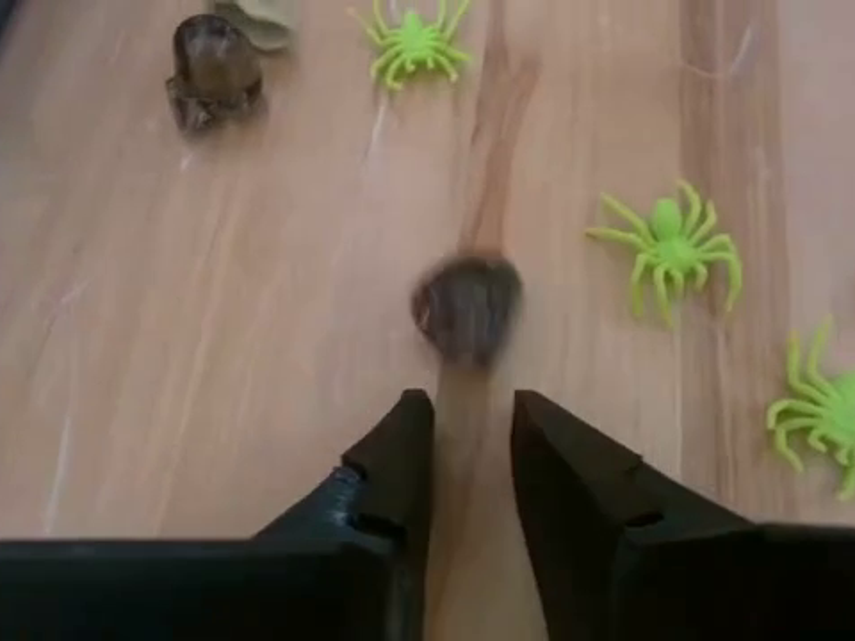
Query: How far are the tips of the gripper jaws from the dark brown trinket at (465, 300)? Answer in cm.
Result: 2.4 cm in a straight line.
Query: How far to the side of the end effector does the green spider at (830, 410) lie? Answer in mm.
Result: Around 70 mm to the right.
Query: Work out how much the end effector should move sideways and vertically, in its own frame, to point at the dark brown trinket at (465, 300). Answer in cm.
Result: Move the gripper 0.2 cm to the right and 2.2 cm up.
